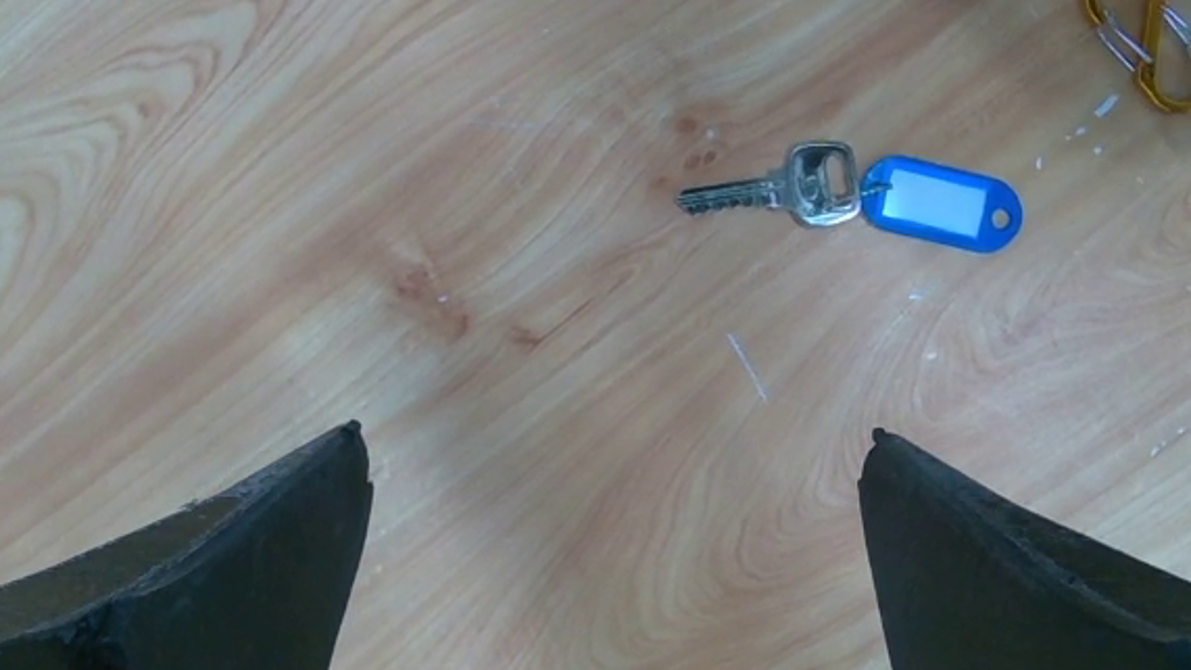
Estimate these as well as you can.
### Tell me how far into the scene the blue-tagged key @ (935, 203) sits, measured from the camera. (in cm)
about 26.5 centimeters

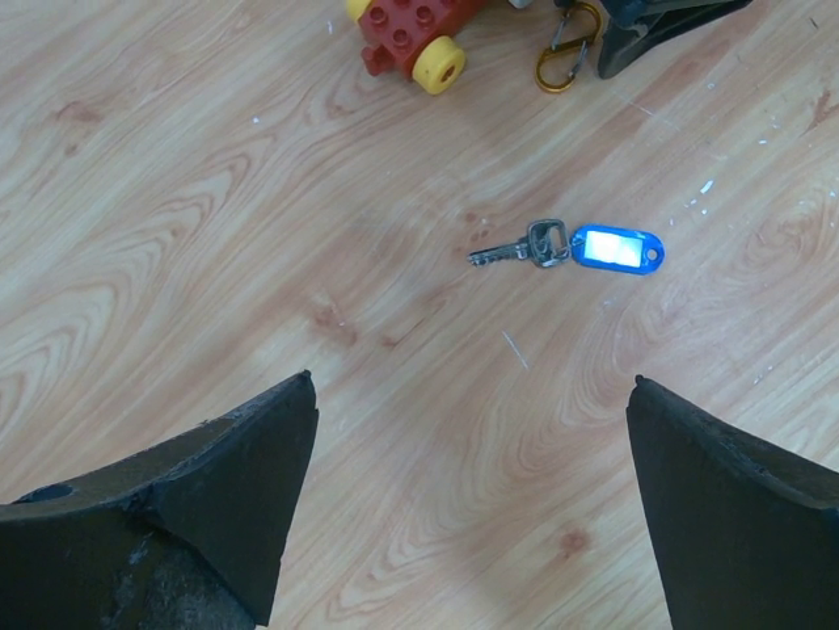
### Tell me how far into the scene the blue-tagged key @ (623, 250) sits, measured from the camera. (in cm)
about 29.5 centimeters

